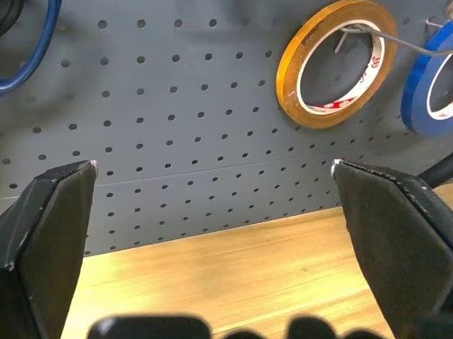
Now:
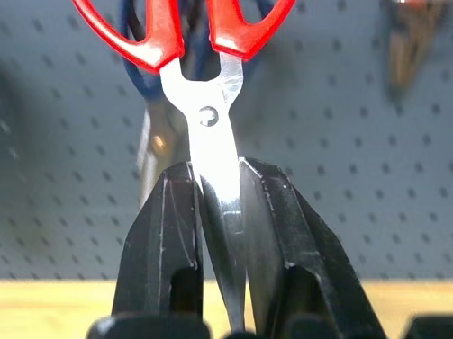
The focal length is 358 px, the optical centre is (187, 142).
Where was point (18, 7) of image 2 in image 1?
out of view
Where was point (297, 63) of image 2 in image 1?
[103, 41]
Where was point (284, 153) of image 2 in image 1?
[102, 131]
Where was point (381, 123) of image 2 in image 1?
[190, 97]
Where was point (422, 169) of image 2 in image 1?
[229, 135]
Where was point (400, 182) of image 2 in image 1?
[212, 149]
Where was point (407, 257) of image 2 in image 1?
[224, 209]
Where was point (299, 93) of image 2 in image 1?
[109, 71]
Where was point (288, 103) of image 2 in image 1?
[99, 82]
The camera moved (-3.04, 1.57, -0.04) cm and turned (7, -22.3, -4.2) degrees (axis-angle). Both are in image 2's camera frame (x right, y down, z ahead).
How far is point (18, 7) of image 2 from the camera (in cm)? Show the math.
Same point in image 1: out of view, so can't triangulate
Estimated depth ≈ 22.6 cm
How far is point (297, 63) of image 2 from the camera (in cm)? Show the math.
Same point in image 1: (103, 41)
Lens distortion: small
With the camera's turn undone = (103, 41) rotated by (-7, 22.3, 4.2) degrees = (250, 88)
Disparity in x = 250 − 297 = -47 px
Pixels from centre = 250 − 187 = 63 px
Depth = (focal length × move right − pixels from centre × move ahead) / disparity = (358 × (-3.04) − 63 × (-0.04)) / (-47) = (-1088.32 − (-2.52)) / (-47) = -1085.8 / (-47) = 23.1 cm
